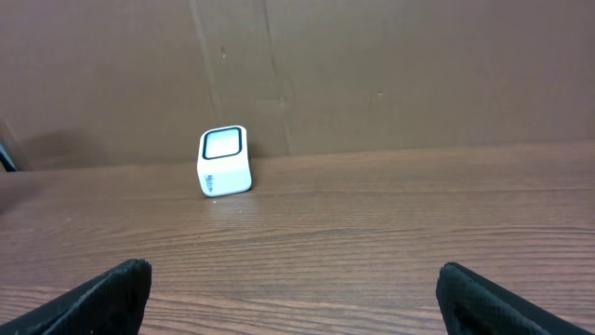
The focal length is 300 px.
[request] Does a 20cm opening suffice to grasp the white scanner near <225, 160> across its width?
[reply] Yes.
